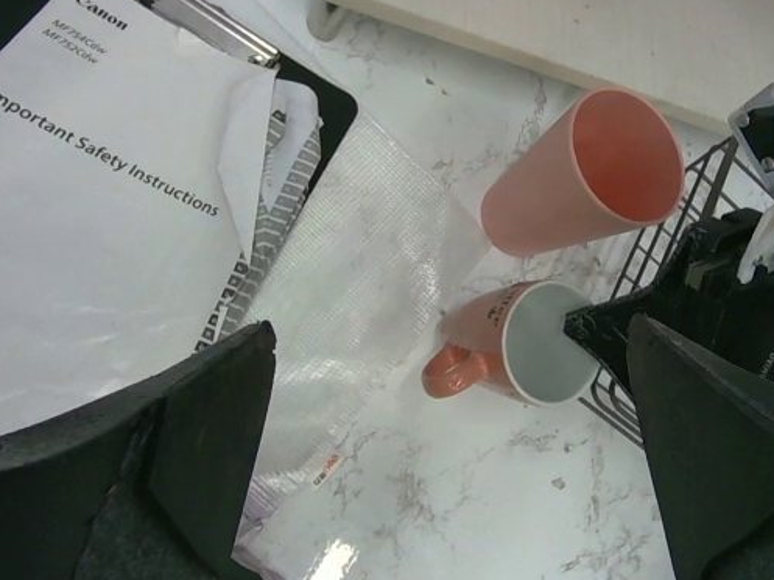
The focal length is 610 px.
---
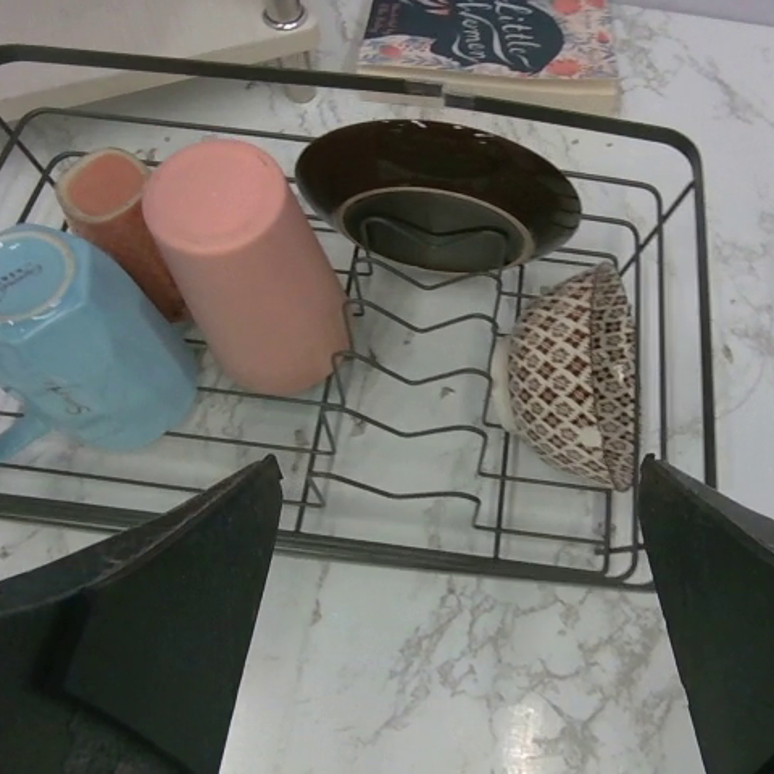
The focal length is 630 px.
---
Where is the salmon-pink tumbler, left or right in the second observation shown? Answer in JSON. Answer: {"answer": "left"}
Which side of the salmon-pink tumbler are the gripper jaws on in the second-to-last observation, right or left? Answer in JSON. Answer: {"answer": "left"}
